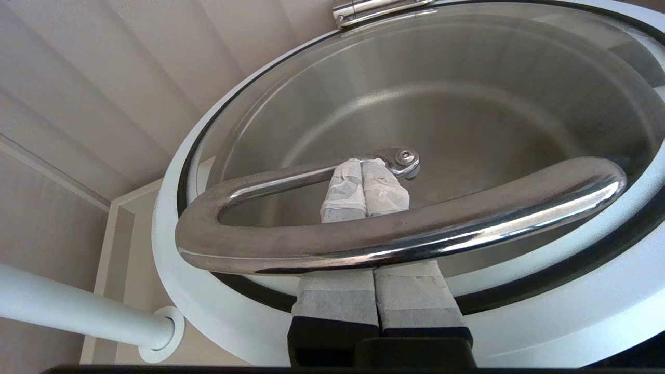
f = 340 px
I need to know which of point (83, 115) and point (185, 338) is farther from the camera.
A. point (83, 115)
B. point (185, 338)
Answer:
A
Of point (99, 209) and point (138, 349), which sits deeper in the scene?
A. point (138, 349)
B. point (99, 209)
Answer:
B
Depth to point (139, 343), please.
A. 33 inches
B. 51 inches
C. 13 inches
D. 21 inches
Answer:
C
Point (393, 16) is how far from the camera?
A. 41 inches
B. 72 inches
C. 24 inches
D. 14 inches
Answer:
D
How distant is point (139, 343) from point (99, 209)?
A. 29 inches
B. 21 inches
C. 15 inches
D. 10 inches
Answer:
D
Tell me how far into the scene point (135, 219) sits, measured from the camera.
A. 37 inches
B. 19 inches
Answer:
B
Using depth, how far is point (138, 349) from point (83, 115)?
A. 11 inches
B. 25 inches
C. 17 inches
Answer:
A
